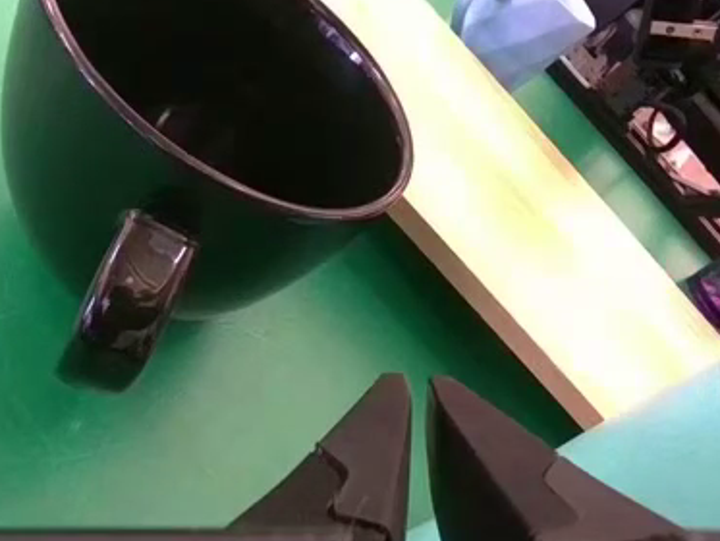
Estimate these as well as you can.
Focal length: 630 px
depth to point x=605, y=431 (millimeters) = 164
the teal cup near x=705, y=489 depth value (millimeters) = 129
lens-to-black mug near x=203, y=132 distance (millimeters) = 226
depth order point x=591, y=182 vs point x=240, y=28 - farther = point x=591, y=182
